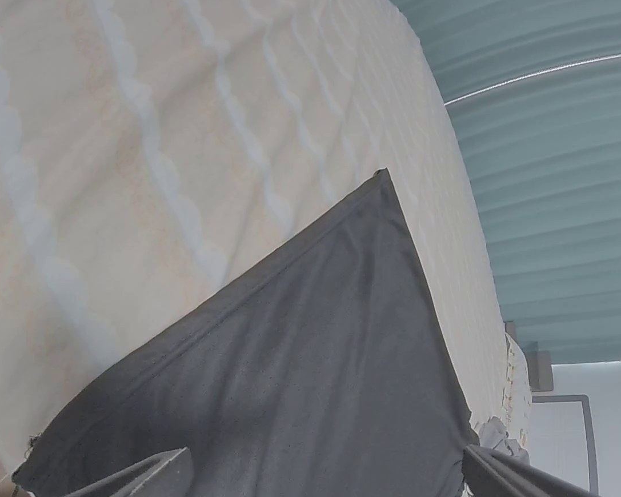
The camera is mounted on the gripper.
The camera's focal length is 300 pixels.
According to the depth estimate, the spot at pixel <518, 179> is 1.32 meters from the camera.
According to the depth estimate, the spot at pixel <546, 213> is 1.29 meters from the camera.
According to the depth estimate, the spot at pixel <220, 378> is 0.15 meters from the camera.
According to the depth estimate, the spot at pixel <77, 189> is 0.12 meters from the camera.
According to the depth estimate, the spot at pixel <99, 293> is 0.12 meters from the camera.
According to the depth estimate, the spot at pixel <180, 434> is 0.13 meters from the camera.
